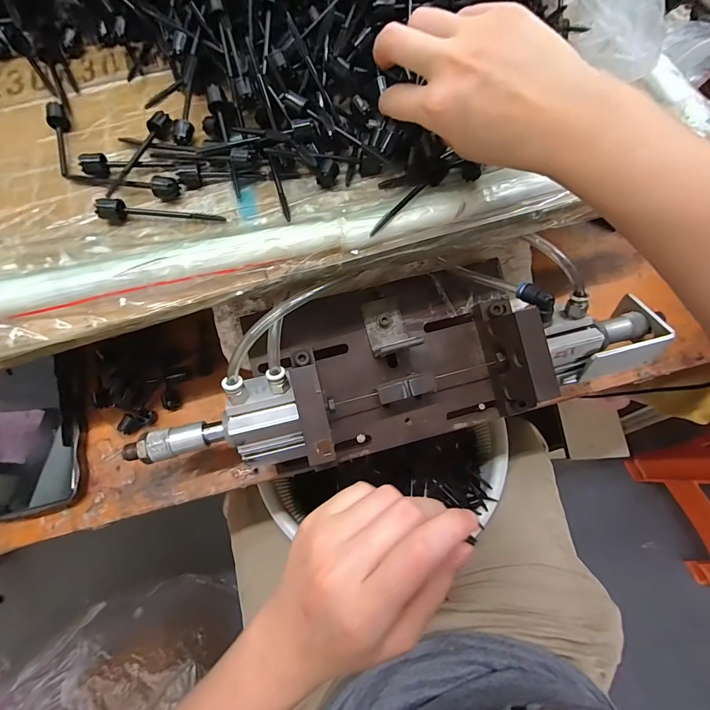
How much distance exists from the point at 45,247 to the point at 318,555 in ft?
0.905

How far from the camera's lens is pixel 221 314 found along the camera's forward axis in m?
0.344

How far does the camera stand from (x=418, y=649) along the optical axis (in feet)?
1.210

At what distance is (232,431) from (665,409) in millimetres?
789

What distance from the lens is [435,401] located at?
0.346m

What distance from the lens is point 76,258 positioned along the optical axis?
0.257 m

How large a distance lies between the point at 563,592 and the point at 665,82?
0.507 m

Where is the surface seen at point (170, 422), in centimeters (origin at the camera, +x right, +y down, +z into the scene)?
(-17.8, 6.5, 36.0)

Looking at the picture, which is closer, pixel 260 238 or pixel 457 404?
pixel 260 238

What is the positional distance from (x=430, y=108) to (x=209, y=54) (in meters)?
0.202

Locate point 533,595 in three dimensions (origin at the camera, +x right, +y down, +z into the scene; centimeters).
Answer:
(19.9, 26.8, 41.6)

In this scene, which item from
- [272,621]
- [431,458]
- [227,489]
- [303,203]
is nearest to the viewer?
[272,621]

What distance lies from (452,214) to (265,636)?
0.288m

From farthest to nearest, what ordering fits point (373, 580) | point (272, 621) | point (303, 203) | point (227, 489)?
point (227, 489) → point (303, 203) → point (272, 621) → point (373, 580)

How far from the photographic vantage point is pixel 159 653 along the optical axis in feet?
1.792

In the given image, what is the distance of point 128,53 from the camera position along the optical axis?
0.332 meters

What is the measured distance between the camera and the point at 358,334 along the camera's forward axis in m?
0.341

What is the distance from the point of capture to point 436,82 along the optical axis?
8.36 inches

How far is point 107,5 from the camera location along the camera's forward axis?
31.8 centimetres

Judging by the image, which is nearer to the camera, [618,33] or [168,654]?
[618,33]

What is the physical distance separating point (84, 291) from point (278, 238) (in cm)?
13.1

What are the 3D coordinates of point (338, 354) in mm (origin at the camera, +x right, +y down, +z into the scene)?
(-15, 0, 341)
